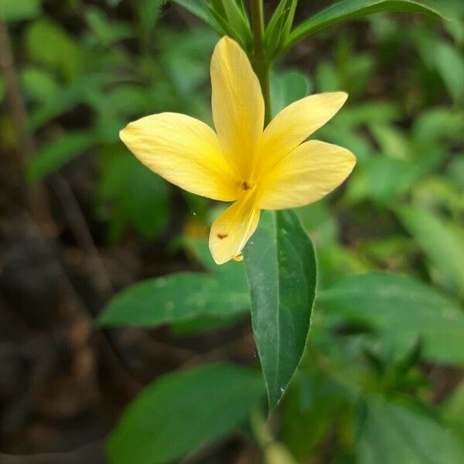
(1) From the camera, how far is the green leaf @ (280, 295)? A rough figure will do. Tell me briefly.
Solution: Close to 6 in.
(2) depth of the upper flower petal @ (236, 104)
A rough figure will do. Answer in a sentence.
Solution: It's roughly 6 in from the lens.
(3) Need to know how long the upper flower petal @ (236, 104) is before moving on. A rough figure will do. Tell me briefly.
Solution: Around 1 in, longest side.
